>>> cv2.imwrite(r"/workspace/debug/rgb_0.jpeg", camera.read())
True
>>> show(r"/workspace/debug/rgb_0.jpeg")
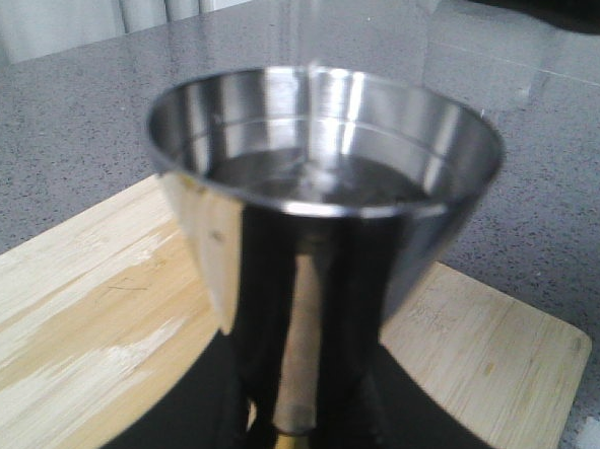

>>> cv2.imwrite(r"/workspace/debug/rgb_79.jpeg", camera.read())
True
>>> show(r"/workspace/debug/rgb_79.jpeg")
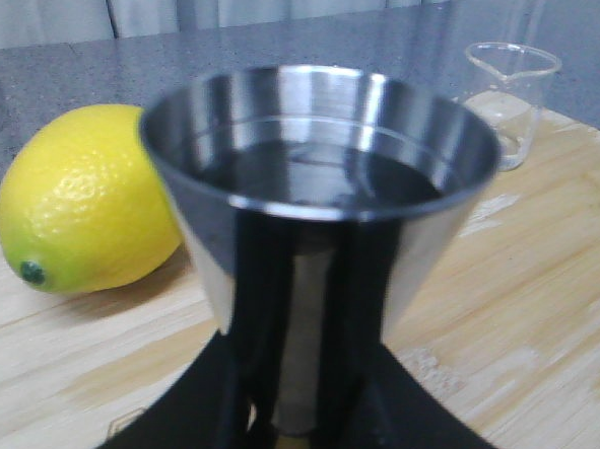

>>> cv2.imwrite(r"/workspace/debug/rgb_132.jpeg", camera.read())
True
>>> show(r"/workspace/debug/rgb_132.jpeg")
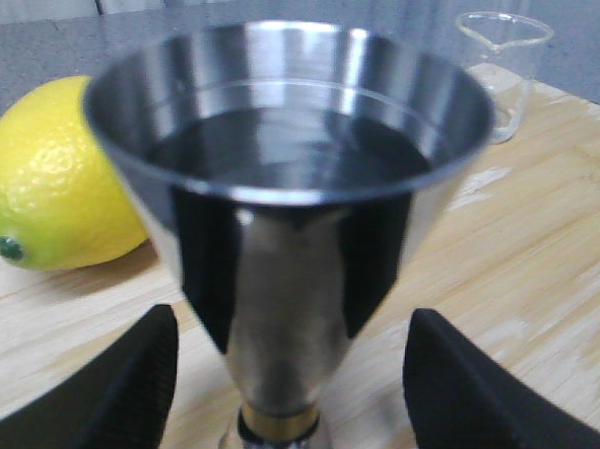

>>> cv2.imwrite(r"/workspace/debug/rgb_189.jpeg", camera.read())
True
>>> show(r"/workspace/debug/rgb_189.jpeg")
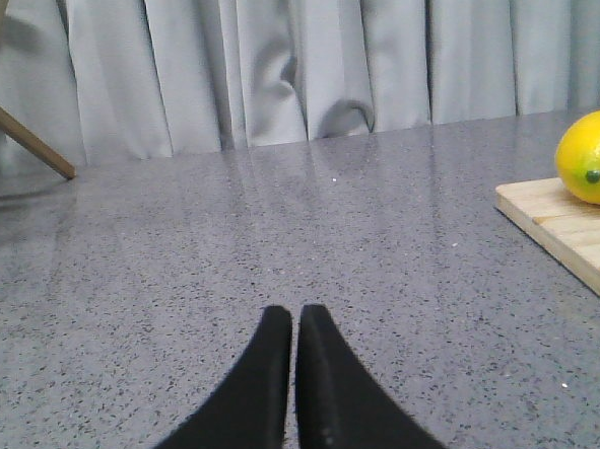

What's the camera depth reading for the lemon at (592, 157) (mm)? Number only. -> 321
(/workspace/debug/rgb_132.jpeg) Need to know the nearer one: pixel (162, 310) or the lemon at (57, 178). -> pixel (162, 310)
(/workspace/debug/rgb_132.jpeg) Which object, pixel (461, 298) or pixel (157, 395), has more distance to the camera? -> pixel (461, 298)
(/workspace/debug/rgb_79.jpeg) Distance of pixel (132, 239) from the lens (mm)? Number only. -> 170
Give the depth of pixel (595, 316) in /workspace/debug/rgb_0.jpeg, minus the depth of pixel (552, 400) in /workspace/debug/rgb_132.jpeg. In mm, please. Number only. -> 127
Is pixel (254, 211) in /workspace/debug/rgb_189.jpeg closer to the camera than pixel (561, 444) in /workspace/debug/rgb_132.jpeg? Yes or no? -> no
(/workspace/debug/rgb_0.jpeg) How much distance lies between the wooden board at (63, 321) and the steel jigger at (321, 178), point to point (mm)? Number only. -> 204
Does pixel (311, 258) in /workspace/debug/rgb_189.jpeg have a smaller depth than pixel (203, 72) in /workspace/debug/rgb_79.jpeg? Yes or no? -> yes
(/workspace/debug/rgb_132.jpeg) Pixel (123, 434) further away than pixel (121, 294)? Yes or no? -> no
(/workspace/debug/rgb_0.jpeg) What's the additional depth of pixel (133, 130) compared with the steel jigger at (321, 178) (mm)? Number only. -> 340
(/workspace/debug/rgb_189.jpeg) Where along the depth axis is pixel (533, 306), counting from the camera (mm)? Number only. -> 280
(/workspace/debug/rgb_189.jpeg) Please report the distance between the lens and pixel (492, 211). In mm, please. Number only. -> 410
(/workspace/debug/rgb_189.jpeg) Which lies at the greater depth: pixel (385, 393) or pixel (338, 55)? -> pixel (338, 55)
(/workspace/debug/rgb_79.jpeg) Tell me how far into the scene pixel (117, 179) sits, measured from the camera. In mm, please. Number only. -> 166
